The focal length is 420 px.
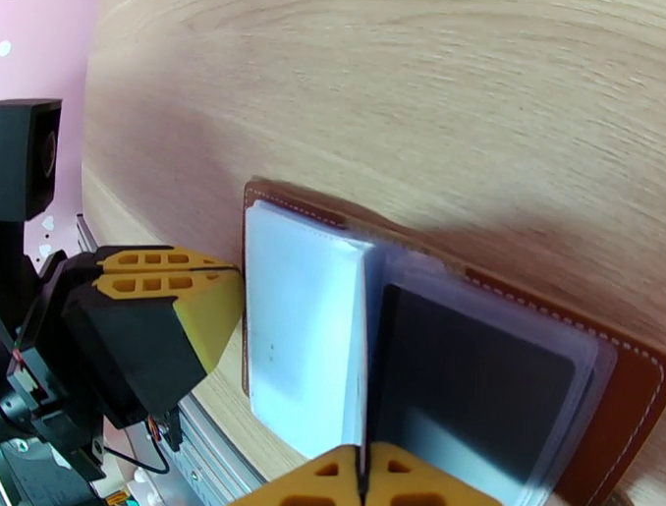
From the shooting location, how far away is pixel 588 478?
0.076 m

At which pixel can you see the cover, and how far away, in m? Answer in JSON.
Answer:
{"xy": [629, 369], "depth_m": 0.069}

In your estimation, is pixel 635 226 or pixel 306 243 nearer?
pixel 635 226

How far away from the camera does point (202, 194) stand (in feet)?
0.653

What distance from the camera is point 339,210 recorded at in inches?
5.18

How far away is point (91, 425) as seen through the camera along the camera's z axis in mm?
130

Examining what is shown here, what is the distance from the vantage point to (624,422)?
0.070 m

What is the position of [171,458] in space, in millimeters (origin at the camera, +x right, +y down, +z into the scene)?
(-178, 218, 378)

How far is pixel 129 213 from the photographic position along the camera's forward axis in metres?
0.306

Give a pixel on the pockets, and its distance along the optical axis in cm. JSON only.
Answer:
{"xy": [301, 332], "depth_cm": 14.2}

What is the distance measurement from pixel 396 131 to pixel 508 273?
48 millimetres

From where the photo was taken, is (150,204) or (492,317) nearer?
(492,317)

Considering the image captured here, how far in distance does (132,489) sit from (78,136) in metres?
0.573

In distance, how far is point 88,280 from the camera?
154mm

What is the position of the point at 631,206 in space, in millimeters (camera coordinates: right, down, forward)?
(61, -10, 69)

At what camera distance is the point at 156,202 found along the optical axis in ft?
0.828

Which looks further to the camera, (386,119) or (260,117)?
(260,117)

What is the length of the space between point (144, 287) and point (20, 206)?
61 millimetres
